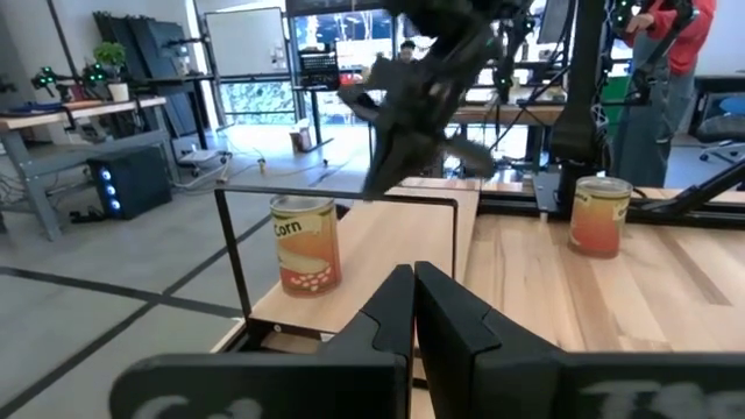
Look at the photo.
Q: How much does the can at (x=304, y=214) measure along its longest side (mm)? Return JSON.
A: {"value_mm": 103}
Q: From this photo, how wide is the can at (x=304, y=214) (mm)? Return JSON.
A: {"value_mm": 61}
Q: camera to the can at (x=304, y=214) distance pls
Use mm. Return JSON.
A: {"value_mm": 363}
